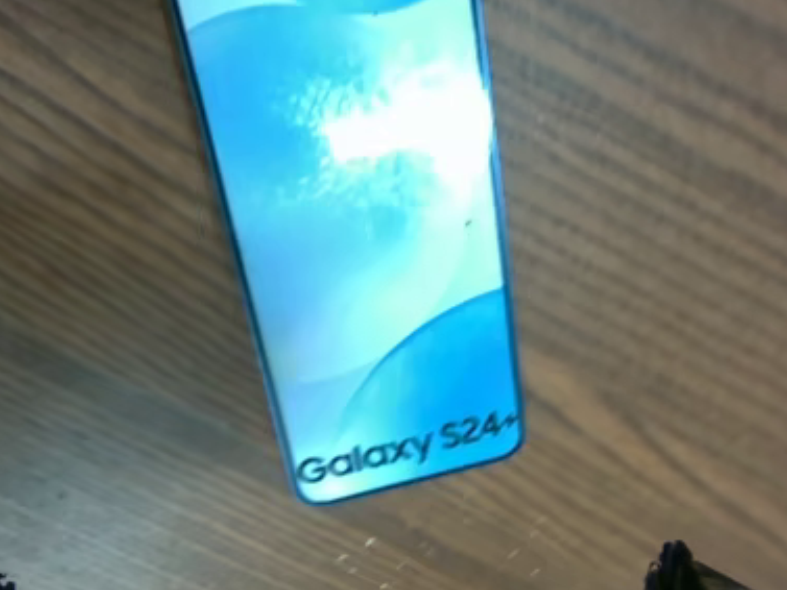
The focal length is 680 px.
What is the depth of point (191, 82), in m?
0.17
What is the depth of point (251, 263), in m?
0.18
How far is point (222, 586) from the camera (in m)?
0.23
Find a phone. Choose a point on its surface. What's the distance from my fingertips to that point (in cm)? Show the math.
Where the fingertips would meet: pixel (324, 589), depth ≈ 9.5 cm
Phone: pixel (337, 59), depth ≈ 17.1 cm
Forward = object depth − fingertip depth = 17.1 − 9.5 = 7.6 cm
Right of the fingertips ≈ 0.2 cm
Down from the fingertips ≈ -10.7 cm
Total distance = √(forward² + right² + down²) = √(7.6² + 0.2² + (-10.7)²) = 13.1 cm
